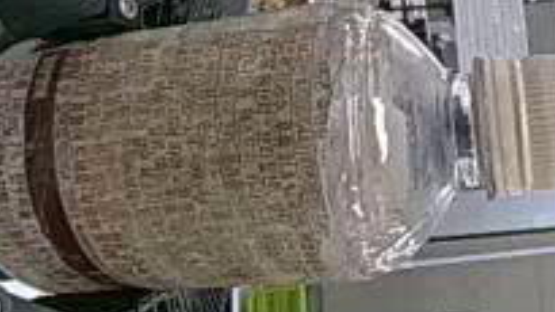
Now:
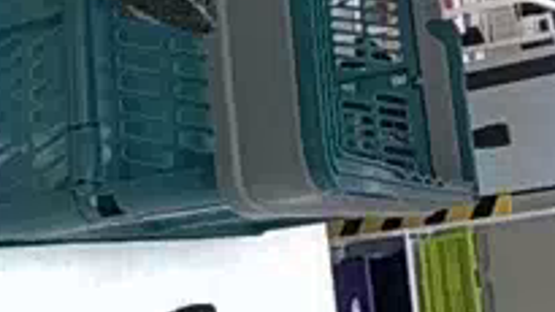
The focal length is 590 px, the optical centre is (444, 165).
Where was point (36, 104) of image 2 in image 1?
out of view
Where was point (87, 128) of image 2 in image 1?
out of view
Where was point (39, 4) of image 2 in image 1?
out of view
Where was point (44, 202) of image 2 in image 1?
out of view
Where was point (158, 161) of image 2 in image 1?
out of view
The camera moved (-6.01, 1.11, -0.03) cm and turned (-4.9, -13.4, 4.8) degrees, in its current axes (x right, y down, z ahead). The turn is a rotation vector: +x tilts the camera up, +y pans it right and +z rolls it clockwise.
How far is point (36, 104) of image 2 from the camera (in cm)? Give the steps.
In image 1: out of view, so can't triangulate
Depth by eye ≈ 33.2 cm
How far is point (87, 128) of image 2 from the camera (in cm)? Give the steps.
In image 1: out of view, so can't triangulate
Depth by eye ≈ 30.7 cm
